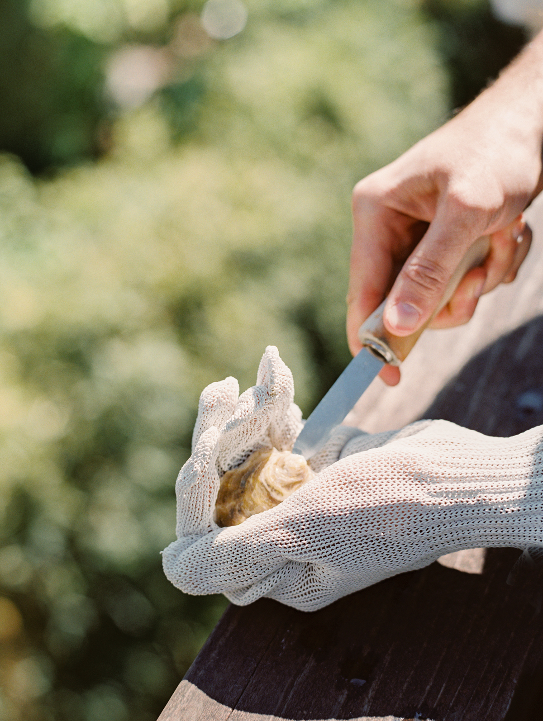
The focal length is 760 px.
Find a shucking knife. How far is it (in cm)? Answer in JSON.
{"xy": [372, 361], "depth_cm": 41.7}
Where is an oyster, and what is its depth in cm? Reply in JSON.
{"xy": [259, 484], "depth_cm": 36.3}
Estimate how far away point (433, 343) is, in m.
0.478
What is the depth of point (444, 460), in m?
0.342
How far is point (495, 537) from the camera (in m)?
0.343
